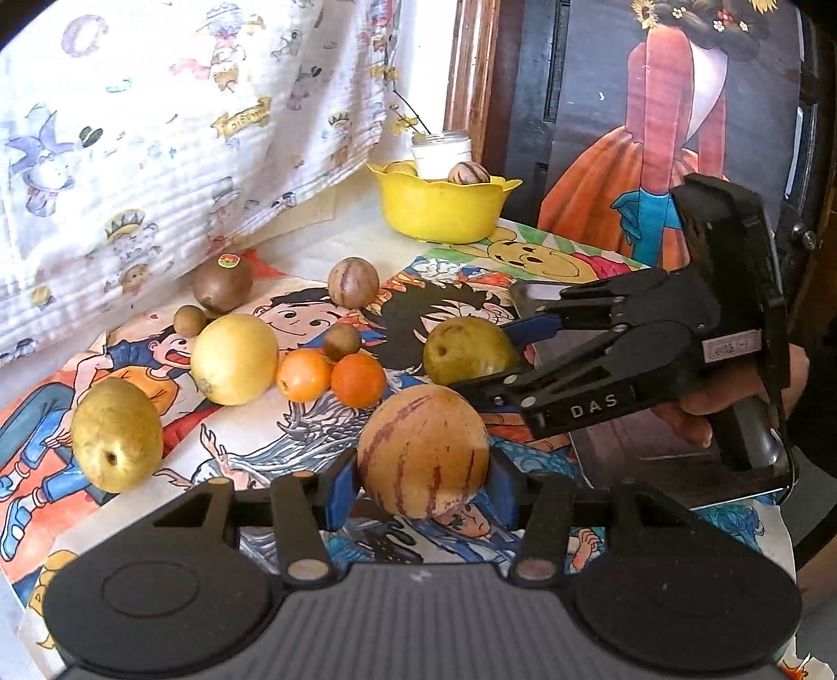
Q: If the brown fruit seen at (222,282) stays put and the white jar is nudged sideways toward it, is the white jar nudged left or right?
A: Left.
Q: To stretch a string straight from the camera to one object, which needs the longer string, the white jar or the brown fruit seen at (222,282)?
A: The white jar.
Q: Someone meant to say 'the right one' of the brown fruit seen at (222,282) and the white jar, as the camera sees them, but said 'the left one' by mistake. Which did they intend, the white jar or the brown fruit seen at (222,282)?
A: The white jar.
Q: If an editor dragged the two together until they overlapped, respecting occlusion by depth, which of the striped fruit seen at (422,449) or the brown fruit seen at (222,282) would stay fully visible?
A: The striped fruit.
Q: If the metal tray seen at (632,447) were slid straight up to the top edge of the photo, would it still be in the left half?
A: No.
